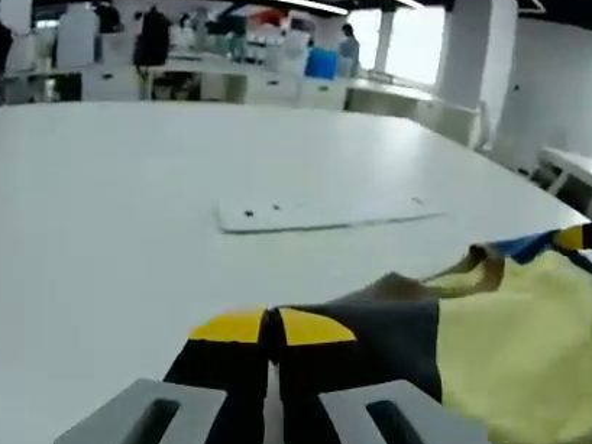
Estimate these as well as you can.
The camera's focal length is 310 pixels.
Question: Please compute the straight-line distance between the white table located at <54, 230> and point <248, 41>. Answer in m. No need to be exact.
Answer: 5.65 m.

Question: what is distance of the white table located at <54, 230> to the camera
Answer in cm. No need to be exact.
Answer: 21 cm.

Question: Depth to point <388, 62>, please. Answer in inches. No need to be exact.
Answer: 198 in.

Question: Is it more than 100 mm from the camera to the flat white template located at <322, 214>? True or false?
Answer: True.

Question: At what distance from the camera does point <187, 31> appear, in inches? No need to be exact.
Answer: 180 in.

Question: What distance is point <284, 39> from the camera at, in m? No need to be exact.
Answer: 1.97 m.

